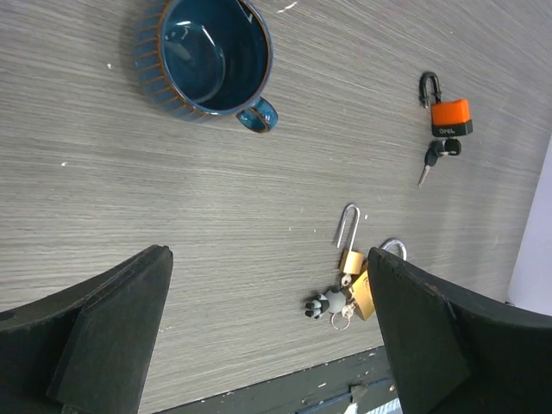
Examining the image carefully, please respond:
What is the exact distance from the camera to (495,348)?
0.064 metres

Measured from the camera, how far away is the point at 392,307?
0.117 m

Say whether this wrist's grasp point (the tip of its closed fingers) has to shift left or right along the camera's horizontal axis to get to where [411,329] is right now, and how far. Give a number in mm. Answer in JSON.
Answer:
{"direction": "right", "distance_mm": 44}

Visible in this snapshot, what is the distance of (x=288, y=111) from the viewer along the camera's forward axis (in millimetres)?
314

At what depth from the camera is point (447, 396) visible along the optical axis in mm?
82

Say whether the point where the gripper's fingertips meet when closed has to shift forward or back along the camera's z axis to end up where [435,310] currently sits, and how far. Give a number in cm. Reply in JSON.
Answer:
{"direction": "back", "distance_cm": 6.2}

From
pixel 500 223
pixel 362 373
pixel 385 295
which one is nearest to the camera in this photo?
pixel 385 295

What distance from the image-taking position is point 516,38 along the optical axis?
518mm

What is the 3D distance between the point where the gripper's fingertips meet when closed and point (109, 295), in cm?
7.2

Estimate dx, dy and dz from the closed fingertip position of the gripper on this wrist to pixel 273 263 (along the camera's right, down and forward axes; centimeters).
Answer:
(0.0, 3.7, 19.5)

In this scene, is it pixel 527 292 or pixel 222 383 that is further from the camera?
pixel 527 292

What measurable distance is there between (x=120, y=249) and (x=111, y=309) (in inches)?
7.09

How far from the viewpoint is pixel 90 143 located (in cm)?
23.0

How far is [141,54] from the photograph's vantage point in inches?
7.72

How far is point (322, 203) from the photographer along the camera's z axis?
1.191ft

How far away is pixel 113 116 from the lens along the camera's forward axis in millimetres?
235

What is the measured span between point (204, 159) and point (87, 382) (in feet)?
0.706

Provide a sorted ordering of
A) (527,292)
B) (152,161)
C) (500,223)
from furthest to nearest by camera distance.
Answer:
1. (527,292)
2. (500,223)
3. (152,161)

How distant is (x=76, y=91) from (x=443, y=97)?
42.5cm

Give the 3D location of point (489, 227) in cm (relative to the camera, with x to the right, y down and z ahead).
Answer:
(38.5, 3.3, 60.7)

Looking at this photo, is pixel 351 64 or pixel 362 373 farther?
pixel 362 373

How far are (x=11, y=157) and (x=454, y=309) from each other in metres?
0.250

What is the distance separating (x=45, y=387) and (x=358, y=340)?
1.452ft

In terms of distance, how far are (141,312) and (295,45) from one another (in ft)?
0.886

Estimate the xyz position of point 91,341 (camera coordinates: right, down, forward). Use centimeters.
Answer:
(-4.5, 3.3, 8.2)

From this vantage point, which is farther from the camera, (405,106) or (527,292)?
(527,292)

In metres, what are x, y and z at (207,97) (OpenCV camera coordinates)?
(-0.054, -0.086, 0.261)
